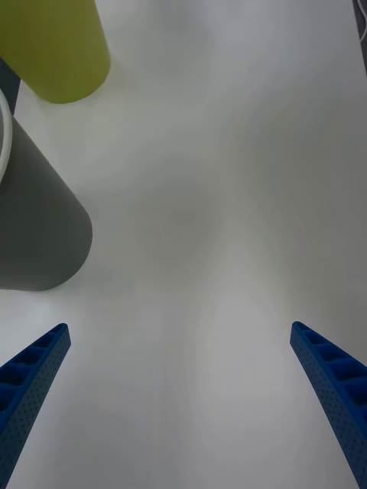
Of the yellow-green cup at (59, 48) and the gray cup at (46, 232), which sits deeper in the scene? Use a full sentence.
Ranking the yellow-green cup at (59, 48) and the gray cup at (46, 232) by depth, the farther comes out as the yellow-green cup.
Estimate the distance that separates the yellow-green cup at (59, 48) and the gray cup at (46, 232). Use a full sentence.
Measured point to point, the yellow-green cup at (59, 48) and the gray cup at (46, 232) are 30 cm apart.
